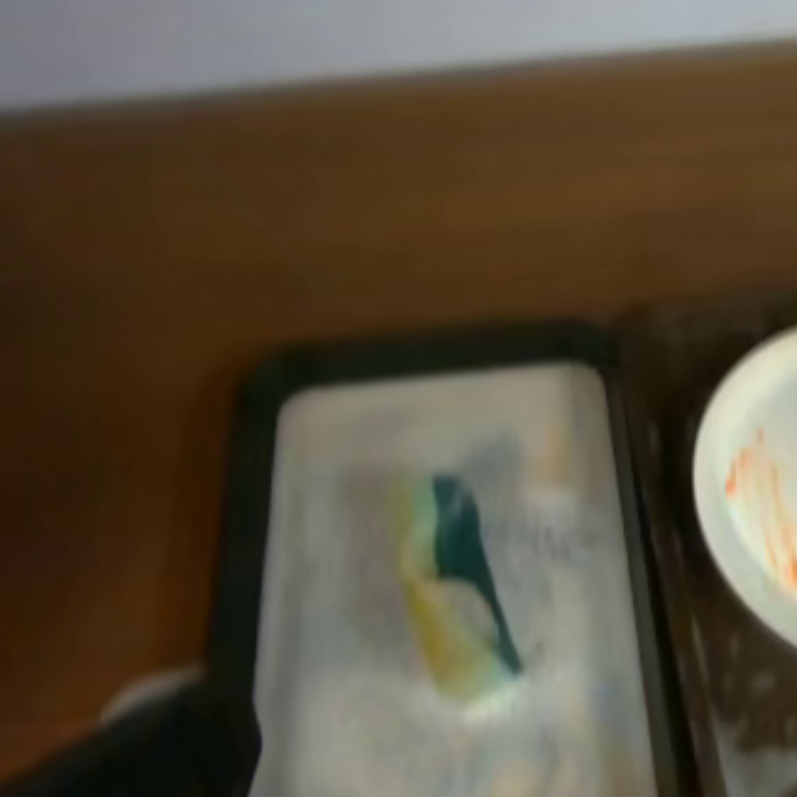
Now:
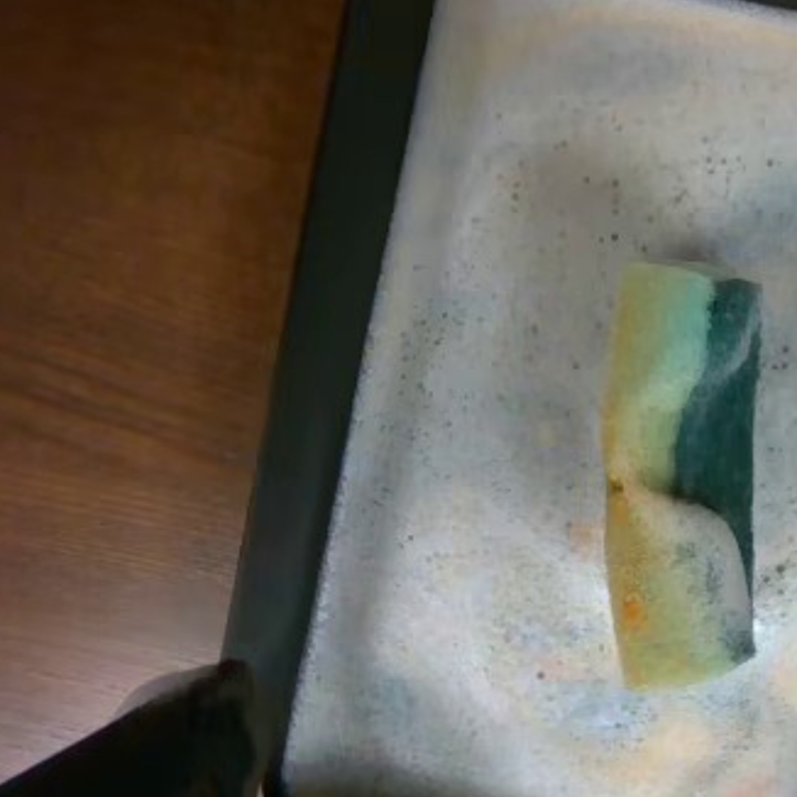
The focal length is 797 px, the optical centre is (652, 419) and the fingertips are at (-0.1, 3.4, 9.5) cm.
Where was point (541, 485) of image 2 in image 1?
[382, 647]
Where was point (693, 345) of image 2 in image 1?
[431, 507]
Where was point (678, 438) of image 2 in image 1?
[435, 550]
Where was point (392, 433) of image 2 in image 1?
[284, 649]
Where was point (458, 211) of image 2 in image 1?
[305, 514]
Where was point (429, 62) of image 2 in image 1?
[277, 449]
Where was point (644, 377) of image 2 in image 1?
[409, 528]
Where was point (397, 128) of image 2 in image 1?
[264, 483]
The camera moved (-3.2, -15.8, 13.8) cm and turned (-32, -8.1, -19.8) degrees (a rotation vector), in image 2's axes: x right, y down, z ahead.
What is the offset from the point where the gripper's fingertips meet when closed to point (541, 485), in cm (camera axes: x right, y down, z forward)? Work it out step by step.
In image 1: (382, 647)
Lens distortion: small
Without the rotation = (382, 647) rotated by (32, 8.1, 19.8) degrees = (515, 112)
Disparity in y = 112 - 485 = -373 px
Pixels from centre = 112 - 419 = -307 px
Depth = (focal length * move down - pixels from centre * move ahead) / disparity = (797 * (-15.8) - (-307) * 13.8) / (-373) = (-12592.6 - (-4236.6)) / (-373) = -8356 / (-373) = 22.4 cm
Right of the camera = (x - centre x) * depth / focal length = (541 - 652) * 22.4 / 797 = -3.1 cm
Down from the camera = (y - centre y) * depth / focal length = (485 - 419) * 22.4 / 797 = 1.9 cm
From the fingertips = (right, down, depth) - fingertips = (-3.1, 1.9, 22.4) - (-0.1, 3.4, 9.5) = (-3.0, -1.5, 12.9) cm
Would closing now pinch that exact spot? no
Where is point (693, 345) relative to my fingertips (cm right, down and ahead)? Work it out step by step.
In image 1: (431, 507)
Lens distortion: small
Without the rotation = (431, 507) rotated by (32, 8.1, 19.8) degrees = (594, -24)
Disparity in y = -24 - 345 = -369 px
Pixels from centre = -24 - 419 = -443 px
Depth = (focal length * move down - pixels from centre * move ahead) / disparity = (797 * (-15.8) - (-443) * 13.8) / (-369) = (-12592.6 - (-6113.4)) / (-369) = -6479.2 / (-369) = 17.6 cm
Right of the camera = (x - centre x) * depth / focal length = (693 - 652) * 17.6 / 797 = 0.9 cm
Down from the camera = (y - centre y) * depth / focal length = (345 - 419) * 17.6 / 797 = -1.6 cm
From the fingertips = (right, down, depth) - fingertips = (0.9, -1.6, 17.6) - (-0.1, 3.4, 9.5) = (1.0, -5.0, 8.1) cm
Would closing now pinch that exact spot? no
